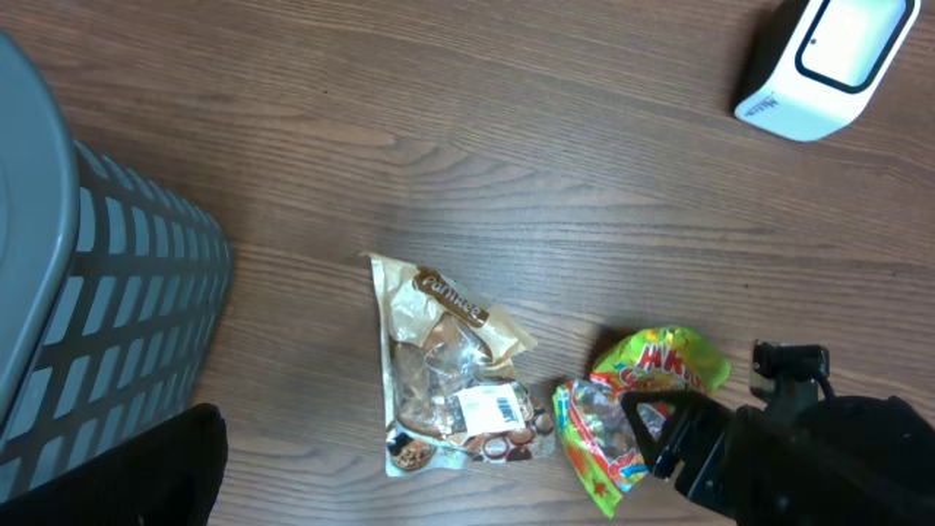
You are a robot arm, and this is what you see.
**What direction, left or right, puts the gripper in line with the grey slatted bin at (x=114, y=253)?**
Left.

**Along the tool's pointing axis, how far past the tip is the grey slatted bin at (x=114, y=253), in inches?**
4.7 inches.

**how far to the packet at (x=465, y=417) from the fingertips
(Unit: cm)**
31.0 centimetres.

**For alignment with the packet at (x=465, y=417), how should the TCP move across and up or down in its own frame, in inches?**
0.2 inches left, 8.4 inches down.

